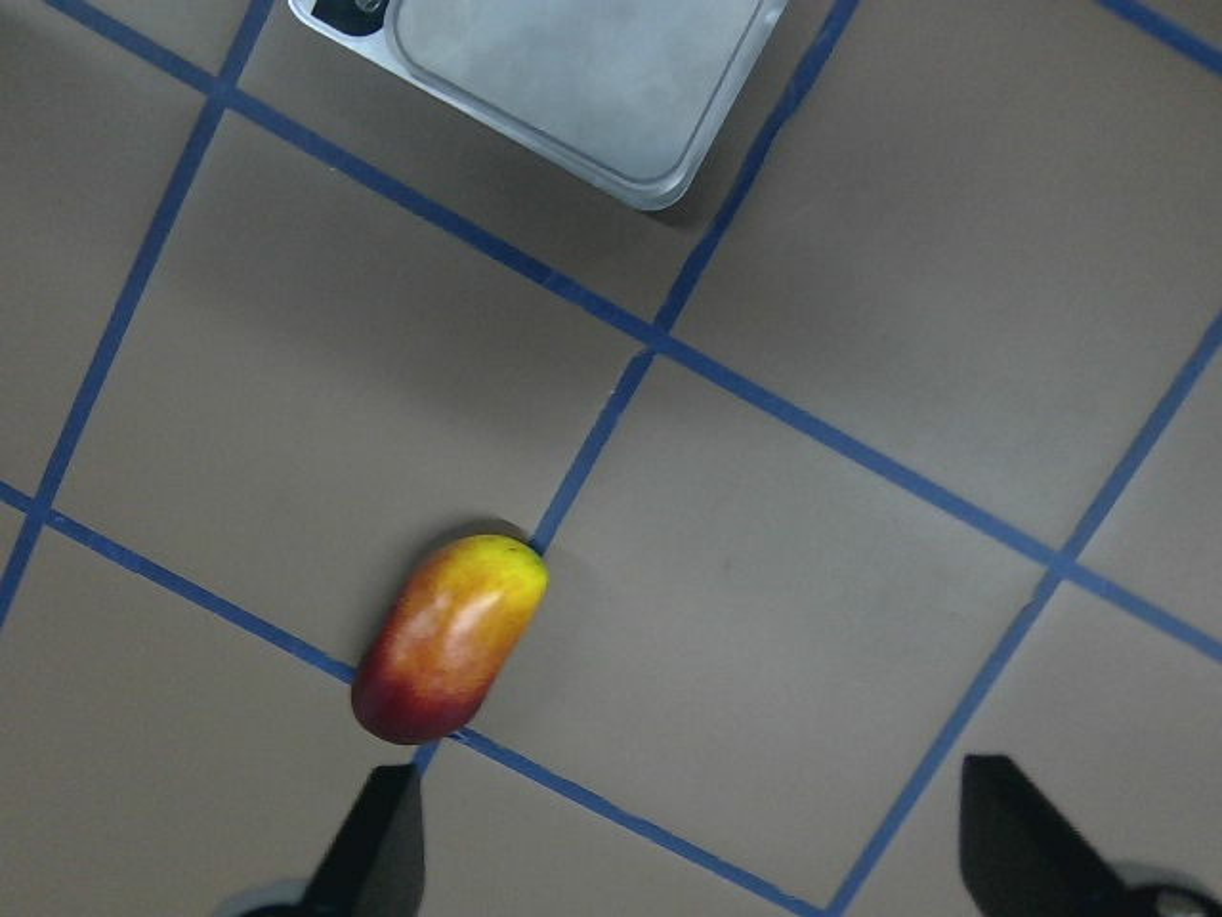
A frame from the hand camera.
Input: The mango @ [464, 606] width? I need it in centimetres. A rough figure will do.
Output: 6 centimetres
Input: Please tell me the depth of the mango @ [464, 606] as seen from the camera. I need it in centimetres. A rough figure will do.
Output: 41 centimetres
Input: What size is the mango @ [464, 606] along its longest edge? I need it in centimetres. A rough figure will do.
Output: 11 centimetres
